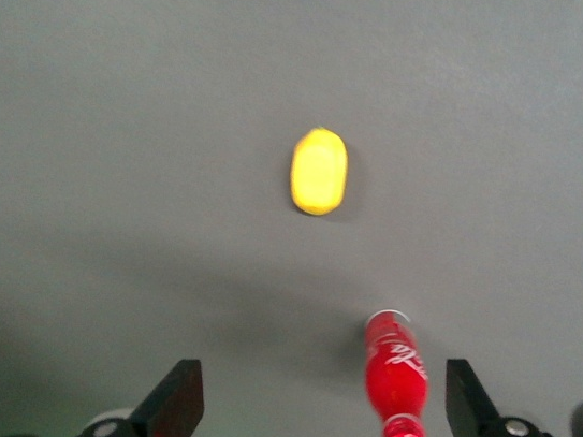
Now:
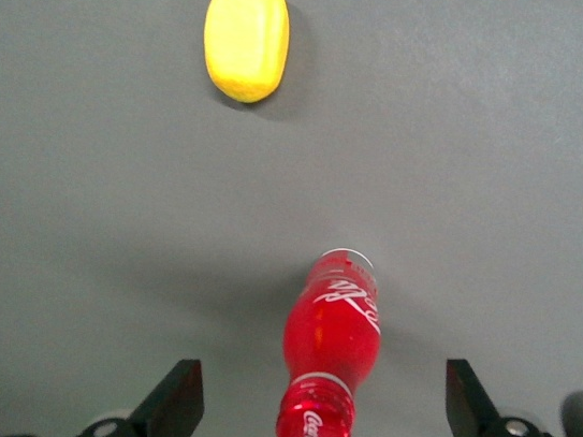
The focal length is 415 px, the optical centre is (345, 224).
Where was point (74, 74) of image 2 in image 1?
[193, 195]
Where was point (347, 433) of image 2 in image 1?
out of view
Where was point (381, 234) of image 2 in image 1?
[416, 298]
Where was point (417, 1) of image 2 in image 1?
[436, 136]
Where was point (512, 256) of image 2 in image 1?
[511, 309]
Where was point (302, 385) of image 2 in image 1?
[393, 424]
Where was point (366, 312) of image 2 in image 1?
[418, 368]
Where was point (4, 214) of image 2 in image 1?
[143, 293]
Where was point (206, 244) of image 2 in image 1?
[289, 309]
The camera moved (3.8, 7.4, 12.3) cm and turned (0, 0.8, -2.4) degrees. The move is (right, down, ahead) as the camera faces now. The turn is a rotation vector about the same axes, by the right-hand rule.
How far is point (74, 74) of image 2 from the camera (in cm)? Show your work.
In image 1: (193, 195)
Lens distortion: small
Corrected for the turn = (193, 195) rotated by (0, -0.8, 2.4) degrees = (188, 188)
Parallax in x = 188 - 74 = 114 px
Pixels from centre = 188 - 345 = -157 px
Depth = (focal length * move right - pixels from centre * move ahead) / parallax = (415 * 3.8 - (-157) * 12.3) / 114 = (1577 - (-1931.1)) / 114 = 3508.1 / 114 = 30.8 cm
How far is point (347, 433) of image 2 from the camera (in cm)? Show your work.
In image 1: out of view, so can't triangulate
Estimated depth ≈ 13.1 cm
